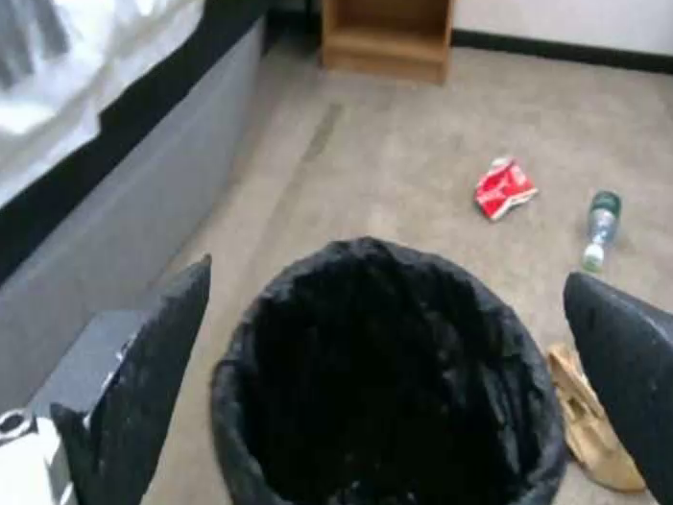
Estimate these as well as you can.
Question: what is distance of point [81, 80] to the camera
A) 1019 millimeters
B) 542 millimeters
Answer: B) 542 millimeters

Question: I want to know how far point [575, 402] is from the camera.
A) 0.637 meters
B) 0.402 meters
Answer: A) 0.637 meters

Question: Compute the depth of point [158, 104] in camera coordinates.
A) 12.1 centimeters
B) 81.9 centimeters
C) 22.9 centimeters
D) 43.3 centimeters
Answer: B) 81.9 centimeters

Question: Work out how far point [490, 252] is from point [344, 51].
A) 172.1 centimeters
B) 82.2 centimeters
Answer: B) 82.2 centimeters

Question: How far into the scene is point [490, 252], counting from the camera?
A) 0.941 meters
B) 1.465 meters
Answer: A) 0.941 meters

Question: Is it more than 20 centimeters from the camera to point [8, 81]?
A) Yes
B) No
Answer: A) Yes

